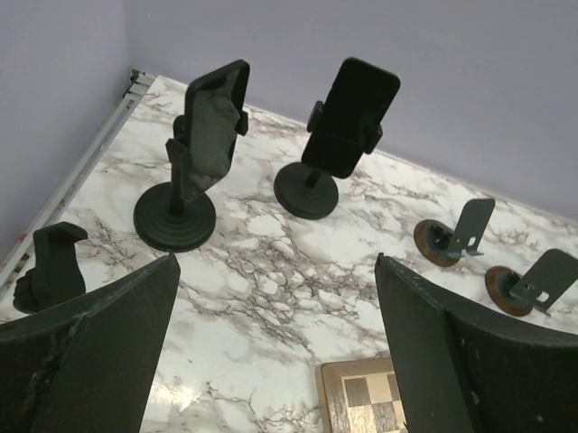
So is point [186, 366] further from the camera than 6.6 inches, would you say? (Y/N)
Y.

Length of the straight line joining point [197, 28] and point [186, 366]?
20.6 inches.

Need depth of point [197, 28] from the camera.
23.0 inches.

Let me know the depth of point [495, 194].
30.0 inches.

